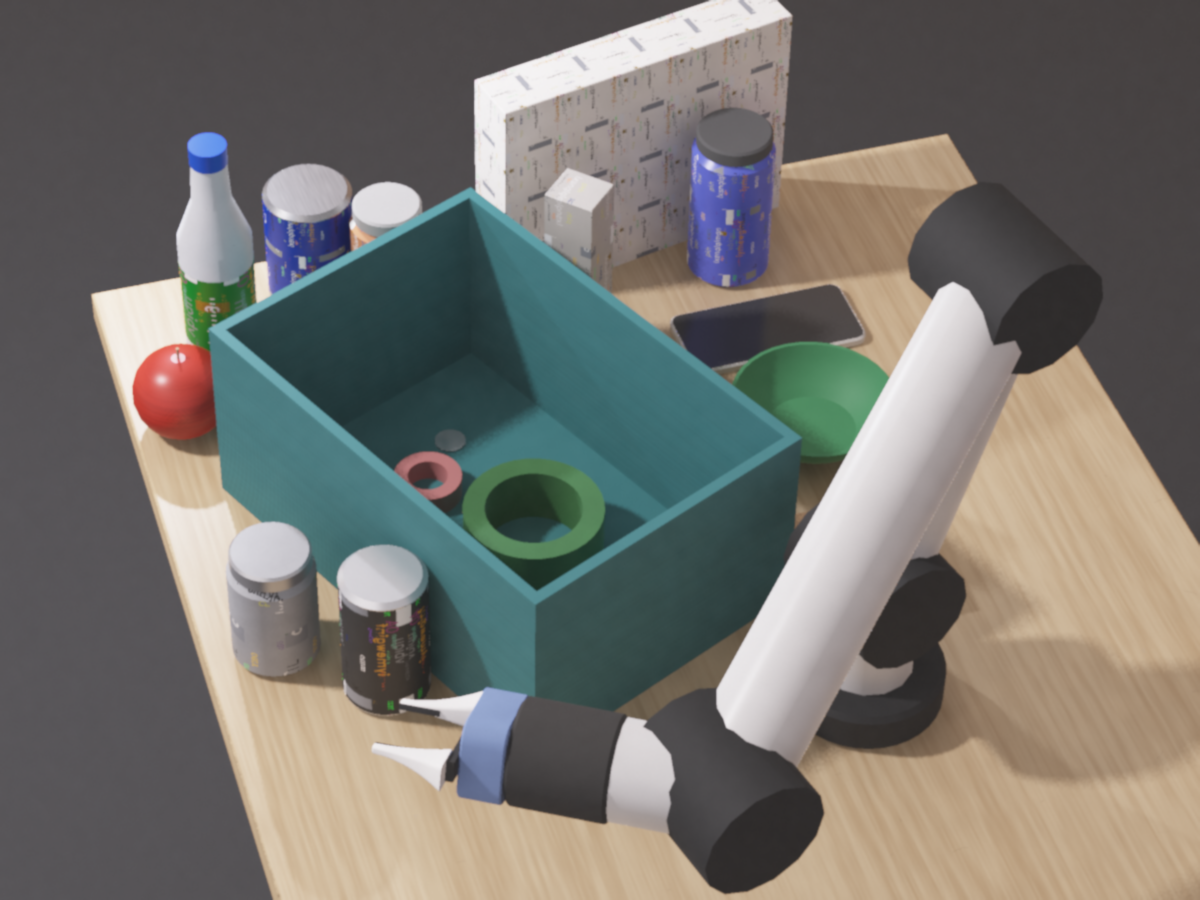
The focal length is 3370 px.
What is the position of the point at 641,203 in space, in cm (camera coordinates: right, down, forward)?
(3.5, -20.8, 284.8)

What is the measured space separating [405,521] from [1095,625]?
545mm

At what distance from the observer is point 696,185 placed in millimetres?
2804

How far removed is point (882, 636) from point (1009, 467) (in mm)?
350

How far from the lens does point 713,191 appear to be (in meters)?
2.790

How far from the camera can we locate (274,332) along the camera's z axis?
260.4 centimetres

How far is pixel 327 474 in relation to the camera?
8.269ft

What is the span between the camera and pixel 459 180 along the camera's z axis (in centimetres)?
391.1

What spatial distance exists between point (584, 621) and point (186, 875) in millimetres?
883

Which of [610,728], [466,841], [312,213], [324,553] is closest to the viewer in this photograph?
[610,728]

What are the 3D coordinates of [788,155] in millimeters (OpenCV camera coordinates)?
(221, -346, 3955)

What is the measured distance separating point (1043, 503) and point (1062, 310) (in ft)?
1.403

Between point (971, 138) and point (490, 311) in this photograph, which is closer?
point (490, 311)

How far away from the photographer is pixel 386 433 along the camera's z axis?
272.4 centimetres

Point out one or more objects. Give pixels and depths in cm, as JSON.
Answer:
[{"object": "bowl", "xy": [815, 394], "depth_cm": 276.3}, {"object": "phone", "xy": [767, 326], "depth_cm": 281.8}]

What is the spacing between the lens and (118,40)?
409.1cm

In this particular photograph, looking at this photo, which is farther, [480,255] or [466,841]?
[480,255]

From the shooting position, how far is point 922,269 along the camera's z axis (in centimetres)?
231.0
